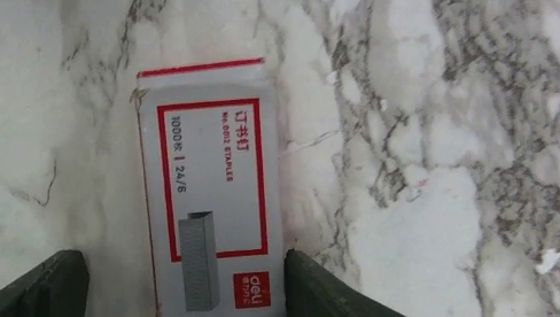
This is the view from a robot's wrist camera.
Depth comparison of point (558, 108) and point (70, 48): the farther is point (558, 108).
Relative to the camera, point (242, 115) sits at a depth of 133 millimetres.
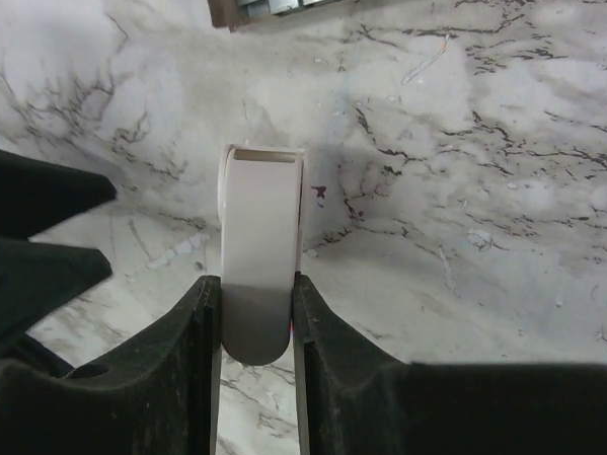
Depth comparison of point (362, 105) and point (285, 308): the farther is point (362, 105).
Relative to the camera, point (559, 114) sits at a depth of 135 millimetres.
